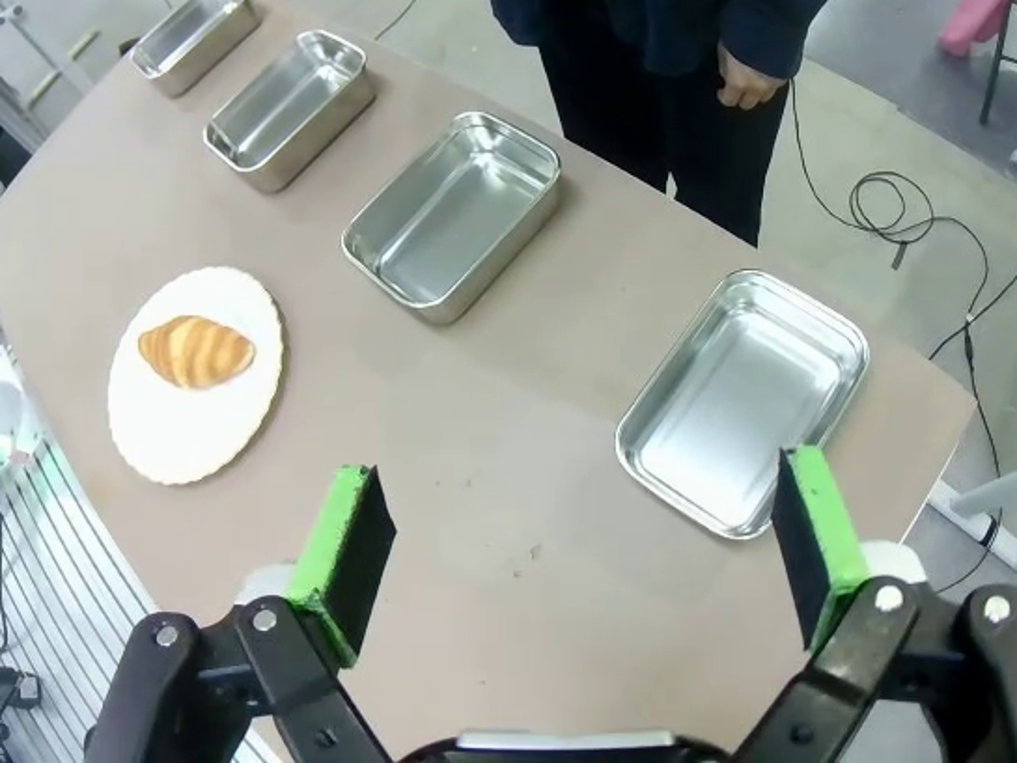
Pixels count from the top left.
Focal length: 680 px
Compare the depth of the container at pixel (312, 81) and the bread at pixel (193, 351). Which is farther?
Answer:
That would be the container.
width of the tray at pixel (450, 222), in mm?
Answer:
About 190 millimetres across.
